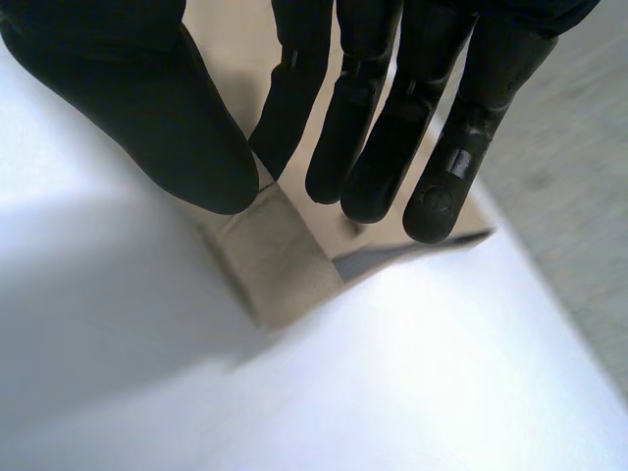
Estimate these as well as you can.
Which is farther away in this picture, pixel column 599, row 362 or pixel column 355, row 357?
pixel column 599, row 362
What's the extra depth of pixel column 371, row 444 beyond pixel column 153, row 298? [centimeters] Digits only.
3.6
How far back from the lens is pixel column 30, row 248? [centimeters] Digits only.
13.3
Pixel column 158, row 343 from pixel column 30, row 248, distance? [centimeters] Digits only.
5.5
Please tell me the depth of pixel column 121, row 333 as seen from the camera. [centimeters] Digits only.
13.8
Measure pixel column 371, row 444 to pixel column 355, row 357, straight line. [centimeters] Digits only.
4.3
